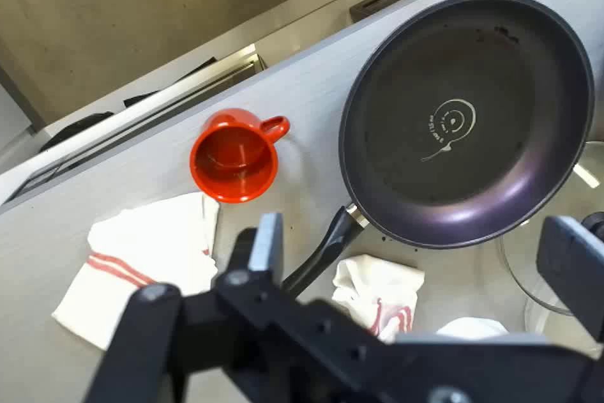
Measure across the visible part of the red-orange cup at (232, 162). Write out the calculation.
Real size ≈ 10.9 cm
Opposite edges: (222, 203), (247, 111)
Apparent size = √((247 − 222)² + (203 − 111)²) = 95 px
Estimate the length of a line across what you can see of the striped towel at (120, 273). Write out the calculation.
Real size ≈ 25.1 cm
Opposite edges: (52, 313), (216, 219)
Apparent size = √((216 − 52)² + (313 − 219)²) = 189 px
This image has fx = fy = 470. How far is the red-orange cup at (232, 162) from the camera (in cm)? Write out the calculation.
Depth = focal length × real size ÷ apparent size = 470 × 10.9 ÷ 95 = 53.9 cm
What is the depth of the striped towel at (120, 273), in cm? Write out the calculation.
Depth = focal length × real size ÷ apparent size = 470 × 25.1 ÷ 189 = 62.4 cm
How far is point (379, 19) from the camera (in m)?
0.55
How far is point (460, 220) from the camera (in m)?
0.65
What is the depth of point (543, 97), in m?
0.59
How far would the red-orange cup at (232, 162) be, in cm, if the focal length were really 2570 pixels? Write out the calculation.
Depth = focal length × real size ÷ apparent size = 2570 × 10.9 ÷ 95 = 294.9 cm
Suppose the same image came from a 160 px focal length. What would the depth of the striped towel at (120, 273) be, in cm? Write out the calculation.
Depth = focal length × real size ÷ apparent size = 160 × 25.1 ÷ 189 = 21.2 cm
